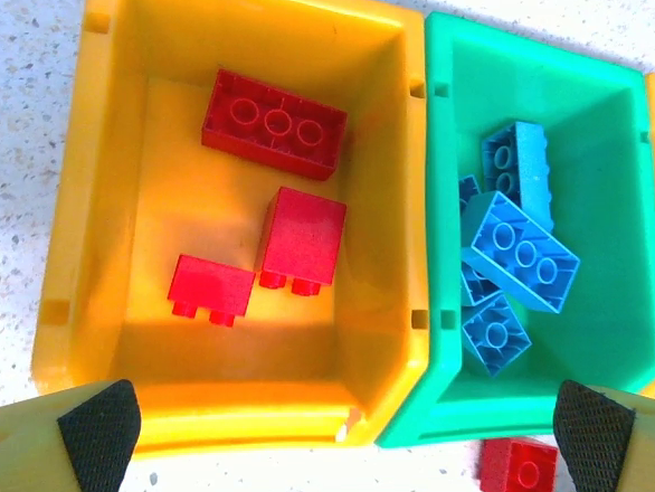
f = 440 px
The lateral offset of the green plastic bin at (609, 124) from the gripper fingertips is 0.13 m to the right.
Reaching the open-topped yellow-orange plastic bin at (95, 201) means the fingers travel 0.08 m to the left, 0.03 m up and 0.05 m forward.
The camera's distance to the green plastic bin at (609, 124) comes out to 0.22 m.
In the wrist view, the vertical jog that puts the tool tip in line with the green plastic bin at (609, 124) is 0.03 m up.
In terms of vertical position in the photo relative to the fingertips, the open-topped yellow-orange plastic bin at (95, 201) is further up.
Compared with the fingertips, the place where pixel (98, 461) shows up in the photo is lower.
